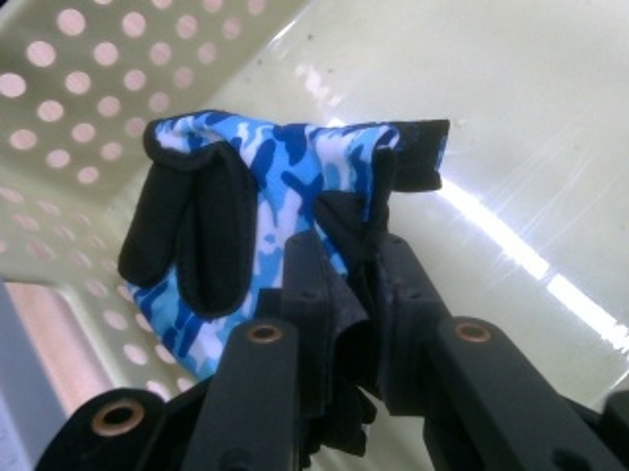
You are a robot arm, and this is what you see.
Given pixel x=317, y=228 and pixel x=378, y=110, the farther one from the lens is pixel x=378, y=110.
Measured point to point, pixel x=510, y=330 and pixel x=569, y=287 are 23 mm apart.
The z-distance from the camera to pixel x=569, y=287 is 140 mm.
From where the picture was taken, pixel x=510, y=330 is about 142 mm away.
